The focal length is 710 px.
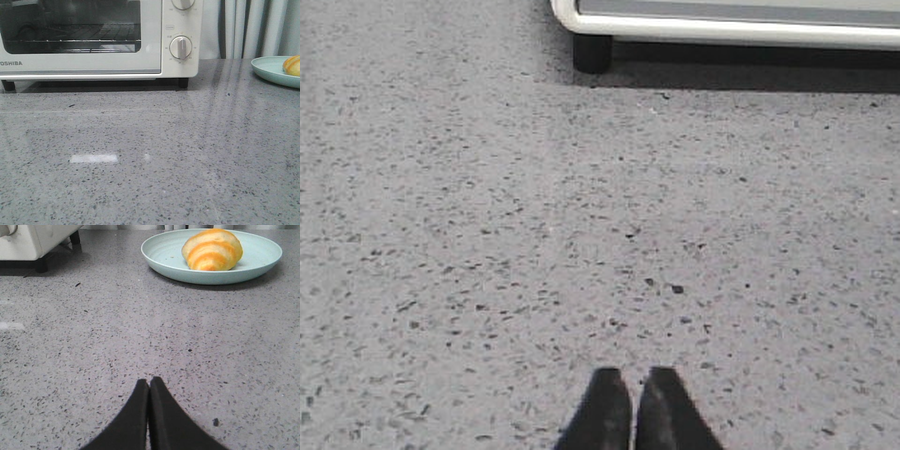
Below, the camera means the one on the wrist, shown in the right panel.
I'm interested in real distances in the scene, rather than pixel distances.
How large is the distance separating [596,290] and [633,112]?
11.3 centimetres

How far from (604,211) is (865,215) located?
0.090 meters

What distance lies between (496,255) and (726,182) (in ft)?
0.293

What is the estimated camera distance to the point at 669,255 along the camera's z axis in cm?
21.7

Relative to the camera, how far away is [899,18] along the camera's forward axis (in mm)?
301

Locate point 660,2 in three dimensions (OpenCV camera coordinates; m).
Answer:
(0.025, -0.090, 0.288)

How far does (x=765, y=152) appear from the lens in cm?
27.3

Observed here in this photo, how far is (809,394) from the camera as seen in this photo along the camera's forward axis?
17.6cm

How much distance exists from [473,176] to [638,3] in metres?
0.101

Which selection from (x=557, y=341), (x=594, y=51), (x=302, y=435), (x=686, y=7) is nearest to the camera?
(x=302, y=435)

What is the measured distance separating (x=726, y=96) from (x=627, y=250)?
123 mm

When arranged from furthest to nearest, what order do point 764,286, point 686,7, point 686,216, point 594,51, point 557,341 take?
point 594,51
point 686,7
point 686,216
point 764,286
point 557,341

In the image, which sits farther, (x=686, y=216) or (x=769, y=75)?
(x=769, y=75)

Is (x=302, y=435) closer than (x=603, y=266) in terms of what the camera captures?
Yes

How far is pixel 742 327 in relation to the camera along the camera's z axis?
19.4 cm

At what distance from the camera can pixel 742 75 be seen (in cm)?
33.1

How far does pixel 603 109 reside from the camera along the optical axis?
29.5 centimetres

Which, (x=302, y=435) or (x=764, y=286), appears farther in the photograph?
(x=764, y=286)

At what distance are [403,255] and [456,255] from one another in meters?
0.015

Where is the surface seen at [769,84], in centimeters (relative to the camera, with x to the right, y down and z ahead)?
(7.8, -6.5, 32.6)

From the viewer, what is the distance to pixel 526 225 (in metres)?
0.226

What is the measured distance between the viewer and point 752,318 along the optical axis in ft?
0.646

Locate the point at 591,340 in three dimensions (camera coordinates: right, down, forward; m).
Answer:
(-0.002, 0.030, 0.187)
